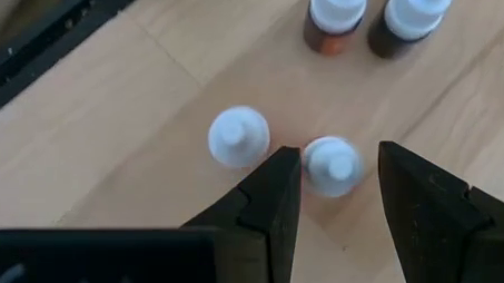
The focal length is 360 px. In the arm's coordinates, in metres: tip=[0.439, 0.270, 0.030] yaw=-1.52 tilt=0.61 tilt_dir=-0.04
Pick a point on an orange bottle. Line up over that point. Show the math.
Orange bottle: pixel (333, 167)
Where the gripper would land: (338, 156)
Offset right in the picture ≈ -0.001 m
Offset up in the picture ≈ -0.004 m
Picture right, in the arm's axes = (cos(yaw), sin(yaw)) = (cos(-1.52), sin(-1.52)) = (0.051, -0.999)
Picture up, in the arm's axes = (-sin(yaw), cos(yaw)) = (0.999, 0.051)
Move = offset right · picture right + offset up · picture up = -0.001 · (0.051, -0.999) + (-0.004) · (0.999, 0.051) = (-0.004, 0.001) m
Goal = tip + move = (0.439, 0.270) + (-0.004, 0.001) = (0.435, 0.271) m
Length of the move = √((-0.004)² + 0.001²) = 0.004 m
Lined up already (within 0.02 m)? 0.004 < 0.02, so yes
